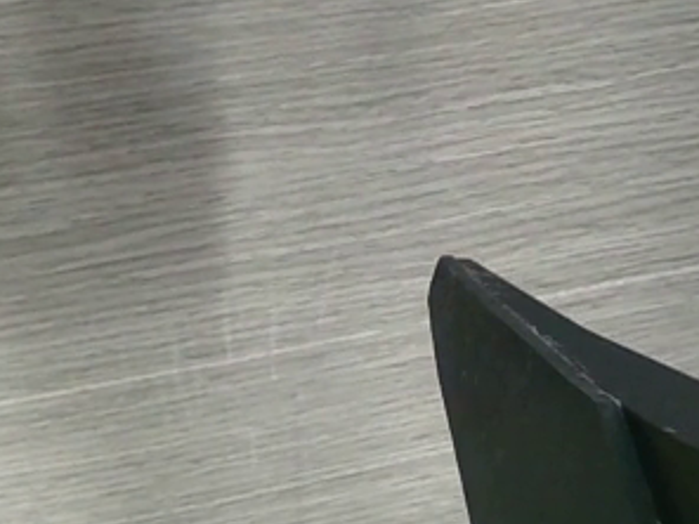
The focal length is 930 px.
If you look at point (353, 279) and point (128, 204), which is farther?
point (353, 279)

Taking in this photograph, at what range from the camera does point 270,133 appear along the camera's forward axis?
230 millimetres

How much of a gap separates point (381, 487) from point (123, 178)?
11.1 centimetres

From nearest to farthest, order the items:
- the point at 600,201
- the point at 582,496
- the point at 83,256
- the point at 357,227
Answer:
the point at 582,496, the point at 83,256, the point at 357,227, the point at 600,201

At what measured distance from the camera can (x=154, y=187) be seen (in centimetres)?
22.4

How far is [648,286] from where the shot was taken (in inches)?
10.92

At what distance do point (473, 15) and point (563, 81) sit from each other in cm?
3.2

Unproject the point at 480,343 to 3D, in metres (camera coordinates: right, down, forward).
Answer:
(0.017, 0.011, 0.129)

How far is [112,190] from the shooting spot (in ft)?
0.723

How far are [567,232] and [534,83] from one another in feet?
0.139

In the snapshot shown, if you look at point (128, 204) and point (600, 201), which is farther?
point (600, 201)

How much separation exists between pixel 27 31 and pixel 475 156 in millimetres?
120

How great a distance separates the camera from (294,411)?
0.249 m

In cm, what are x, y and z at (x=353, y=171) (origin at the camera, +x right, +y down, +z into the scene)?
(0.1, -2.4, 24.0)

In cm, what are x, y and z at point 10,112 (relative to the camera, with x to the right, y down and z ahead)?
(-8.0, -3.5, 20.8)

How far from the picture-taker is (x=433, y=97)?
0.797ft

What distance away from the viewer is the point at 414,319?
0.837ft

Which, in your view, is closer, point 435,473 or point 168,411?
point 168,411

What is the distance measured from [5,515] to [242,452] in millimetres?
62

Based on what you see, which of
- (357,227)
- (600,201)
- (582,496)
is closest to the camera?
(582,496)

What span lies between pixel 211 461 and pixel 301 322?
0.142 ft

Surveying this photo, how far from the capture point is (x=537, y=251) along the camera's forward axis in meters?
0.263

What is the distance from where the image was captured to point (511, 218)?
0.846ft
